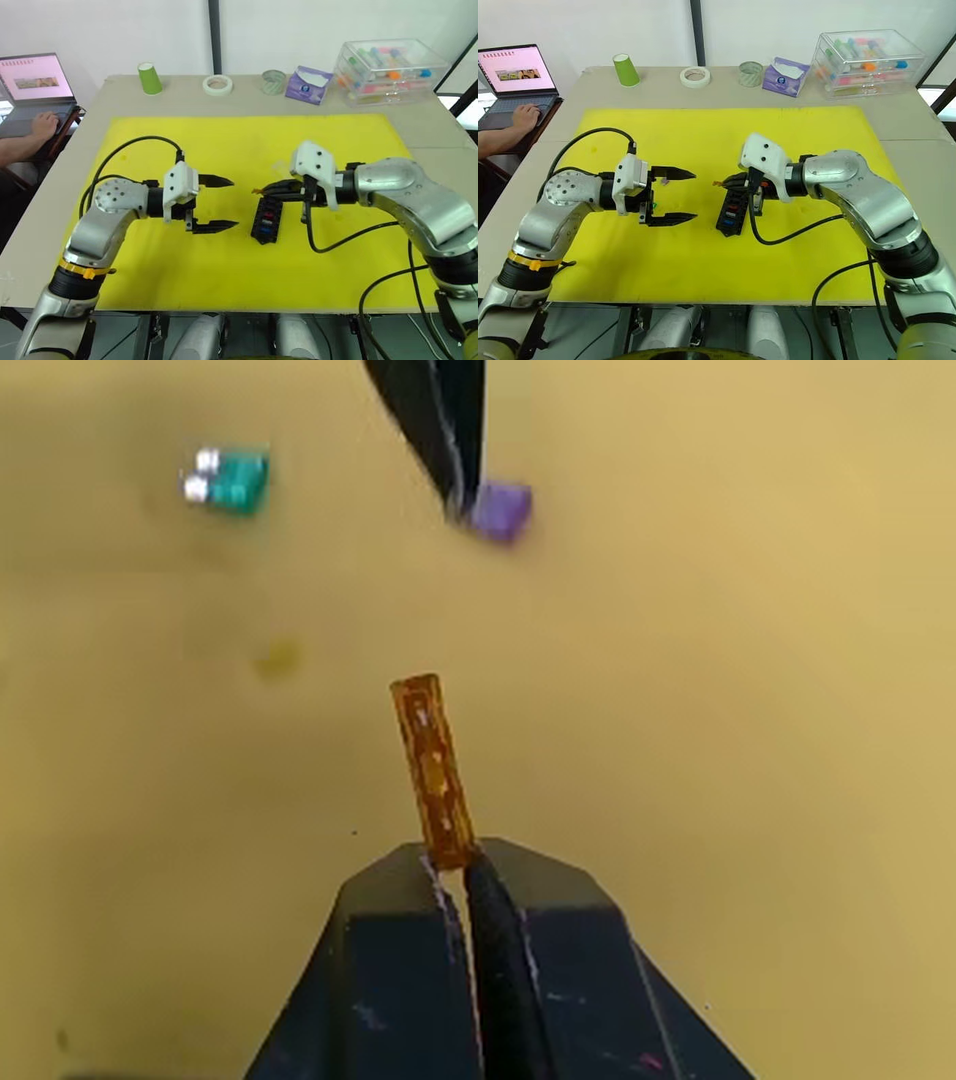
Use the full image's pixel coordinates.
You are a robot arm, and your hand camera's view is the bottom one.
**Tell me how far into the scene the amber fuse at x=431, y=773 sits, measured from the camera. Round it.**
The camera is 10 cm from the amber fuse at x=431, y=773.

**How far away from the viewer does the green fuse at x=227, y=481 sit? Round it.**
Close to 25 cm.

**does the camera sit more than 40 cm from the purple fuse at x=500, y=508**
no

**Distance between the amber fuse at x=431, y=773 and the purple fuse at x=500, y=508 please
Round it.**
roughly 17 cm

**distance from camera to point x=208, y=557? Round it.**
24 cm, roughly.

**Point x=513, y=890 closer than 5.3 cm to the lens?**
no

